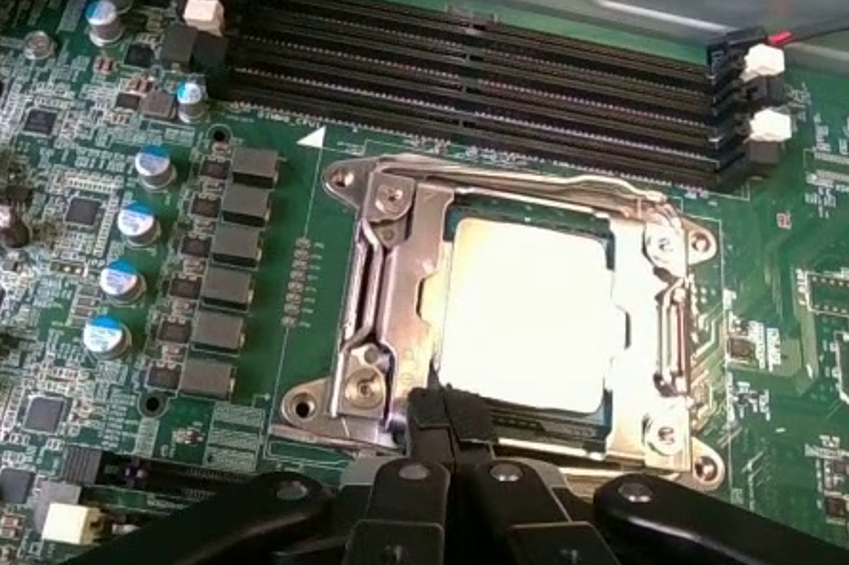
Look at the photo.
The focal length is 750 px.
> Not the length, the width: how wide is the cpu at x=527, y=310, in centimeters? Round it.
4
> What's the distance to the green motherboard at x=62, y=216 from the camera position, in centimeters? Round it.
17
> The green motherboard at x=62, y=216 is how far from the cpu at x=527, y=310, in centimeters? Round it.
11
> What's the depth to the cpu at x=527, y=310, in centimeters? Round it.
17
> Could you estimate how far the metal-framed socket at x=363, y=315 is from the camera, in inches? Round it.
7
